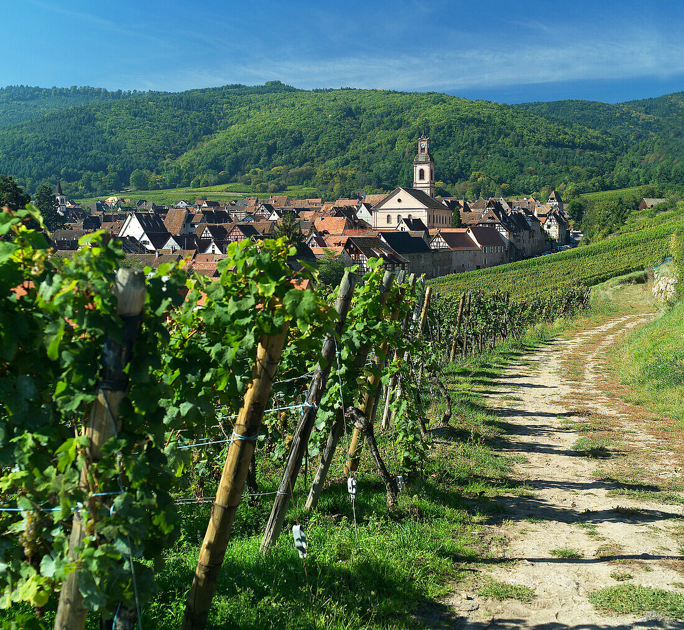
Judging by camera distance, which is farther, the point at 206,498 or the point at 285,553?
the point at 206,498

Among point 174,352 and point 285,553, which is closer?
point 174,352

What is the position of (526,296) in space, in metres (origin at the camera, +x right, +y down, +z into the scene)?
(12.11, -1.24, 37.03)

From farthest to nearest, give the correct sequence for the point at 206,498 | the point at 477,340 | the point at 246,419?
1. the point at 477,340
2. the point at 206,498
3. the point at 246,419

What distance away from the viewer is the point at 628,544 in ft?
16.7

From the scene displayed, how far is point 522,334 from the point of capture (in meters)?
24.2

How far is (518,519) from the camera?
568 centimetres

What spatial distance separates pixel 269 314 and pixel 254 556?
2136 millimetres

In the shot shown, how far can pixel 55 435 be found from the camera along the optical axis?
96.0 inches

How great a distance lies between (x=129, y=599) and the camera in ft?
8.30

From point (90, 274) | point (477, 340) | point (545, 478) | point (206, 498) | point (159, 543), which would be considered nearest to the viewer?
point (90, 274)

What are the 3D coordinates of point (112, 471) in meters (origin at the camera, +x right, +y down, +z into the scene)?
(-0.96, 0.66, 2.37)

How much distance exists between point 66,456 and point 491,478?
546cm

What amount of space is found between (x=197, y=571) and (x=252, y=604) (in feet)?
1.98

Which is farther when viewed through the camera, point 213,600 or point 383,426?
point 383,426

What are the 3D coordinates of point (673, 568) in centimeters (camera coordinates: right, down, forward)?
(271, 207, 462)

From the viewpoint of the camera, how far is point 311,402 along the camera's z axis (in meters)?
4.64

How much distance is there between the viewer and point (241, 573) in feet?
12.8

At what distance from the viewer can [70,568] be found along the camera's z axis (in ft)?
7.62

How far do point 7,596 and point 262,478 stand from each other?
351 cm

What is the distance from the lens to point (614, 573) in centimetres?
456

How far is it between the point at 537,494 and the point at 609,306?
3305cm

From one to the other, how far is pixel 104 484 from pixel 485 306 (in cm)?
1822
